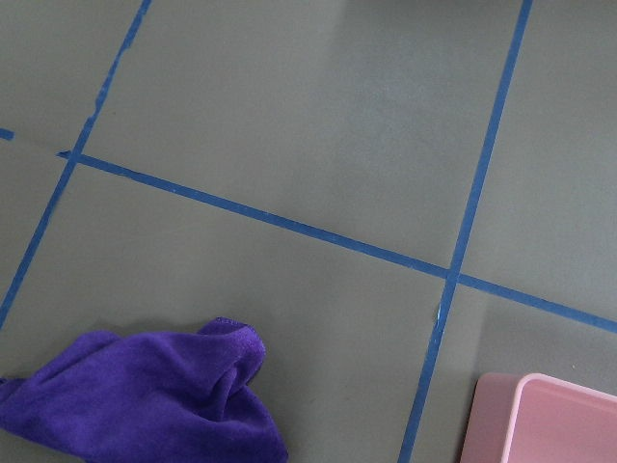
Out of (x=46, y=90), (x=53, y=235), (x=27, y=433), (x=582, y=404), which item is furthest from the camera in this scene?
(x=46, y=90)

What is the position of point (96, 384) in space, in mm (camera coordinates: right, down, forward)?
(-179, 130, 374)

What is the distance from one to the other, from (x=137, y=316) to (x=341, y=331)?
0.642ft

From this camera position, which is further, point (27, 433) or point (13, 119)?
point (13, 119)

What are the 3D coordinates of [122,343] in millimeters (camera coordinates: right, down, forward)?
(-162, 99, 387)

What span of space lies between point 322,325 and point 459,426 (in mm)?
151

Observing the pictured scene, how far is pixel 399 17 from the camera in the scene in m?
0.485

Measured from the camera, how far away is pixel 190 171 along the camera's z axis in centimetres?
45.3

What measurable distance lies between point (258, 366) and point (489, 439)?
0.650 ft

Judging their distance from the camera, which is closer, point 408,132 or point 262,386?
point 262,386

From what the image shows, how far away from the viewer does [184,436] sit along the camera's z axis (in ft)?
1.236

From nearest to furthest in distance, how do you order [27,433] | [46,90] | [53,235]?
[27,433]
[53,235]
[46,90]

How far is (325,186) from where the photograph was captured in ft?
1.468

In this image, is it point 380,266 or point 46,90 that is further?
point 46,90

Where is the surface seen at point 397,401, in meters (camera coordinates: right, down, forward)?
(0.080, 0.156, 0.406)

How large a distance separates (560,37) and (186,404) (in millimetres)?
531

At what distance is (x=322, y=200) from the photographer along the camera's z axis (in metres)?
0.445

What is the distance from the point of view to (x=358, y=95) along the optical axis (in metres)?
0.467

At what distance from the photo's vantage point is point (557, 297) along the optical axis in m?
0.422

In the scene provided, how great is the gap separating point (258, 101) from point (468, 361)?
0.329 m

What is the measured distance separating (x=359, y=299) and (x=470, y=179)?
0.165 m

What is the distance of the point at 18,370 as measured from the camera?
16.49 inches

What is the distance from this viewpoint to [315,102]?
466 millimetres
